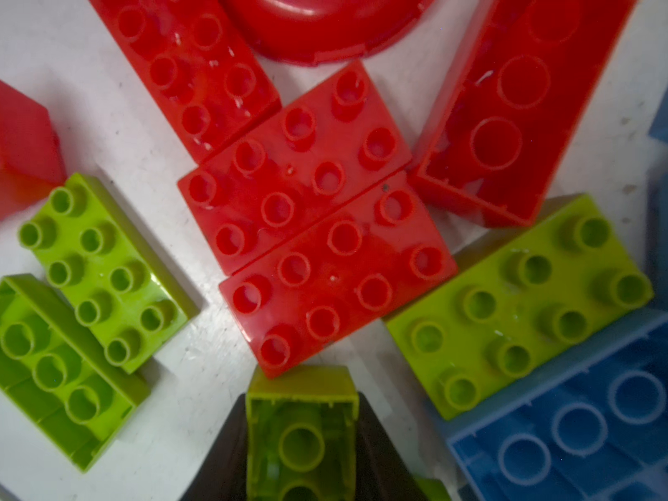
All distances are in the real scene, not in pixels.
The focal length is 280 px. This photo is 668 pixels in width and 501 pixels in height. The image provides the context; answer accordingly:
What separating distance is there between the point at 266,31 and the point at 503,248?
0.10 metres

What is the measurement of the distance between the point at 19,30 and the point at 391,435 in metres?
0.20

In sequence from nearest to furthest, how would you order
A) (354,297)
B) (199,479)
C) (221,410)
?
(199,479)
(354,297)
(221,410)

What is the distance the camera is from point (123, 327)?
0.291 ft

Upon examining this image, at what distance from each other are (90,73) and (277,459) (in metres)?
0.14

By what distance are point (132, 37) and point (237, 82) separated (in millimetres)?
32

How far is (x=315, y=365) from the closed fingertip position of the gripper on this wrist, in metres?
0.01

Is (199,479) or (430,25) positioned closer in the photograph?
(199,479)

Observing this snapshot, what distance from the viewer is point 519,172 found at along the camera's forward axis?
8.5cm

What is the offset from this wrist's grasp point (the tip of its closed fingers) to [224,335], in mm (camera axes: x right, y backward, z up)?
(-28, -6, 20)

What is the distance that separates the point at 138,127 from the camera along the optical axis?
0.10 meters

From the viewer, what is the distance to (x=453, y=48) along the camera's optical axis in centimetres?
9.8

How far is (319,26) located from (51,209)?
4.10 inches

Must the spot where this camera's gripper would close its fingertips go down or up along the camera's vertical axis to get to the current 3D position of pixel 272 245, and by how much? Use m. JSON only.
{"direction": "up", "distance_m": 0.051}

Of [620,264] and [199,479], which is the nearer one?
[199,479]

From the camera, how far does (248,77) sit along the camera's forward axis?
0.08 meters

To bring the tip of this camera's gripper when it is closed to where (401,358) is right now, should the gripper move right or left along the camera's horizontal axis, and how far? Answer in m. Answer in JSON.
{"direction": "right", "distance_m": 0.036}

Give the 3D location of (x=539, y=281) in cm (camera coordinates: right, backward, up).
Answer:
(5.5, -8.4, -0.8)

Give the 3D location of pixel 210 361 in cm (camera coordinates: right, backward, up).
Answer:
(-4.7, -10.0, -3.9)

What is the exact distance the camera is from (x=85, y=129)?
0.09 meters

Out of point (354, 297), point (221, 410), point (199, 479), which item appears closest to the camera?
point (199, 479)

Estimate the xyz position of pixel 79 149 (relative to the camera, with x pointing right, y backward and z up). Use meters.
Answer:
(-0.096, -0.095, 0.036)

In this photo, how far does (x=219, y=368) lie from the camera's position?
0.10 metres

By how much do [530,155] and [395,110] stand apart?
0.04m

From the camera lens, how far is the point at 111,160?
95 millimetres

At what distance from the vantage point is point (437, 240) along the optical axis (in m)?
0.08

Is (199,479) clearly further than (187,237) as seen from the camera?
No
